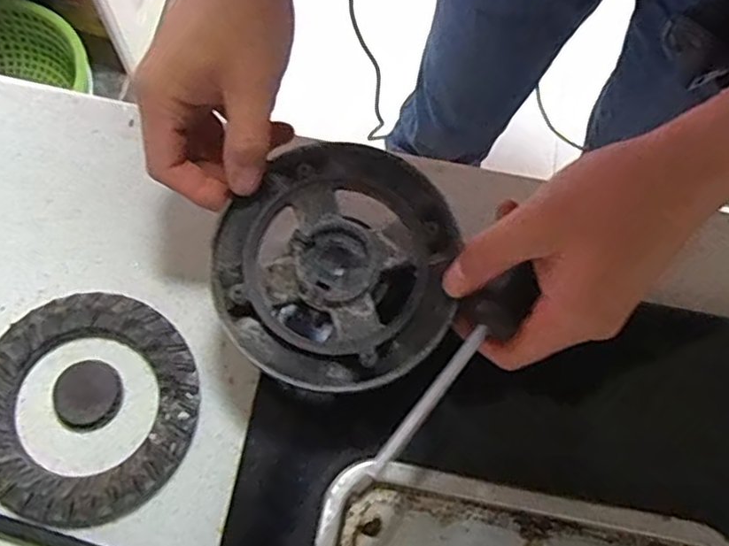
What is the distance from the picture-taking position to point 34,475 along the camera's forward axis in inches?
13.26

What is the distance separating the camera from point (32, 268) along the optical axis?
1.278 ft

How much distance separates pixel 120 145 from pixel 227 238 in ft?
0.474

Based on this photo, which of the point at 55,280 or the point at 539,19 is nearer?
the point at 55,280

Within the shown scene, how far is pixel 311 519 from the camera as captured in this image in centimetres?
33.8

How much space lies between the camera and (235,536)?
1.099 ft

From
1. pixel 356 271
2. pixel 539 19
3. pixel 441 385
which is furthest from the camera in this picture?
pixel 539 19

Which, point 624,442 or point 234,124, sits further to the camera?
point 624,442

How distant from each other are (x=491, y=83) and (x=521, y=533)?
0.443 metres

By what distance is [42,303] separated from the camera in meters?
0.383

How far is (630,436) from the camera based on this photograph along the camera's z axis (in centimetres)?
52.4

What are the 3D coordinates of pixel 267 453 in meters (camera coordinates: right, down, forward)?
(-0.053, 0.099, 0.352)

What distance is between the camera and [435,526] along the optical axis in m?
0.347

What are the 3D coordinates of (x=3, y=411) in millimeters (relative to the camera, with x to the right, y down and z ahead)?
(-196, 75, 345)

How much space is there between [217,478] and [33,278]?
0.166 m

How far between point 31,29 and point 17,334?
89.1 centimetres

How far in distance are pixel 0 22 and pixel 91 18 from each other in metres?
0.152

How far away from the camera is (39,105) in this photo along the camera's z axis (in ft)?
1.406

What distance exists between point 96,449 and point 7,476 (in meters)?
0.045

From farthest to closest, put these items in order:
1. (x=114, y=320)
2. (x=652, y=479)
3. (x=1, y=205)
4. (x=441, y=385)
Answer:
1. (x=652, y=479)
2. (x=1, y=205)
3. (x=114, y=320)
4. (x=441, y=385)

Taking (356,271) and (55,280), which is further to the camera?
(55,280)

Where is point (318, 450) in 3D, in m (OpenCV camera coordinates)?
(-0.025, 0.097, 0.352)

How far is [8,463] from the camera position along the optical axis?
33.6 centimetres
